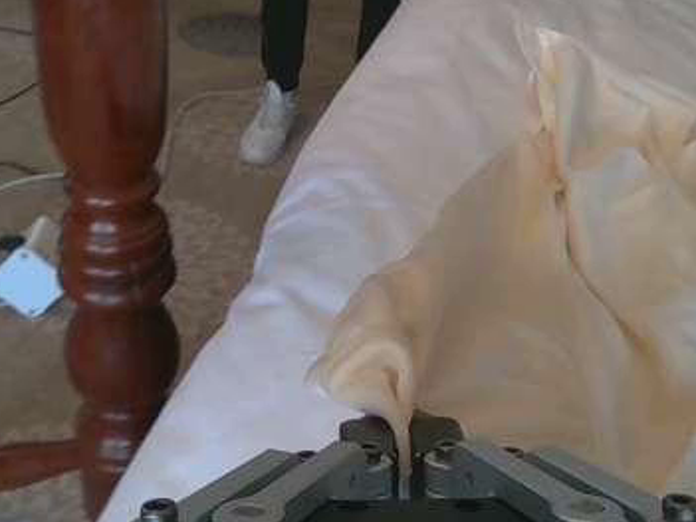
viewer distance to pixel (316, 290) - 0.414 metres
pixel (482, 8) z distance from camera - 0.814 metres
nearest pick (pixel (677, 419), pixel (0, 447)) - pixel (677, 419)
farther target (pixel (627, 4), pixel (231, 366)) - pixel (627, 4)
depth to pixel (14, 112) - 1.820 metres
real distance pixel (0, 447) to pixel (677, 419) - 0.876 metres
